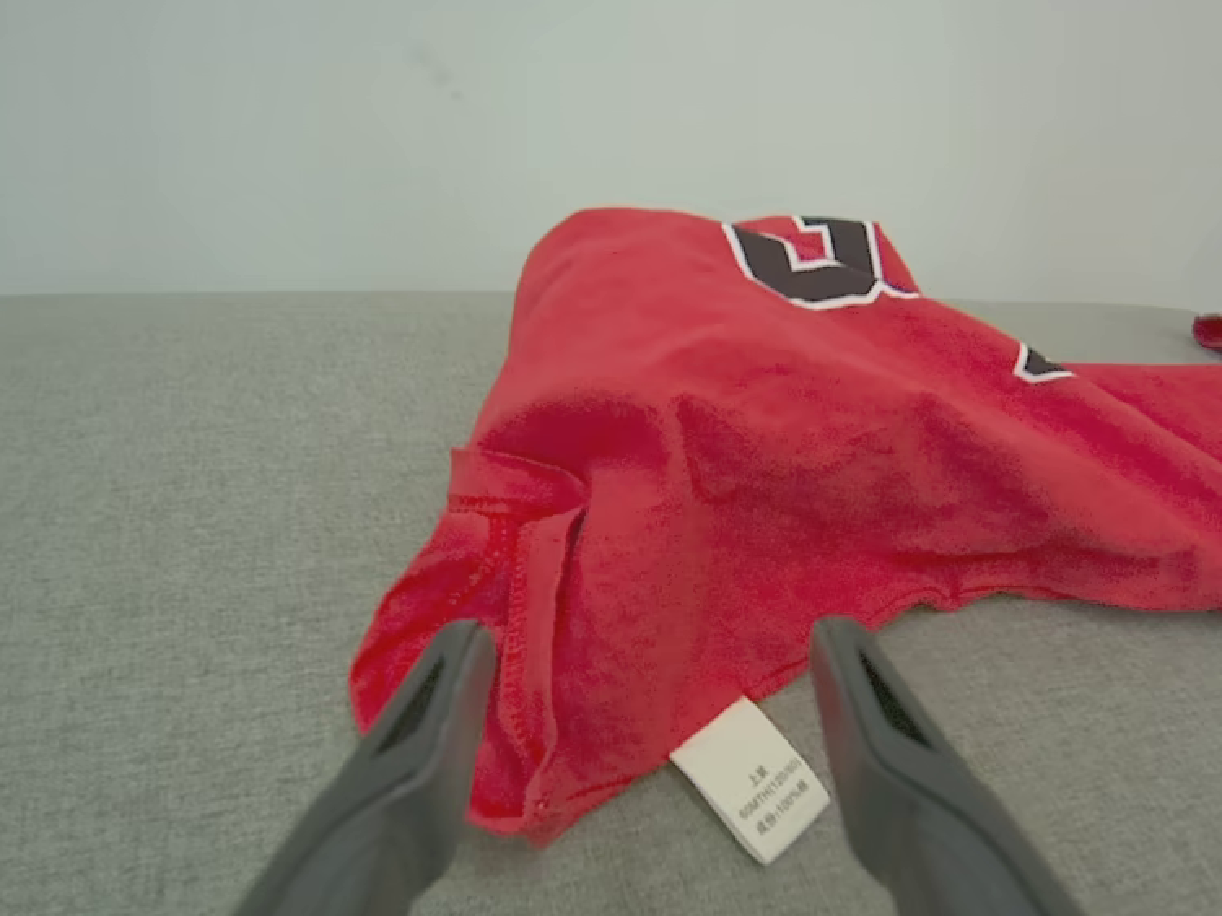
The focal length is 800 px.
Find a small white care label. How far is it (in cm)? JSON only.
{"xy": [754, 781], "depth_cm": 17.6}
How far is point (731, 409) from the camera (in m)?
0.180
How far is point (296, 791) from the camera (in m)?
0.164
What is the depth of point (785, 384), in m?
0.188
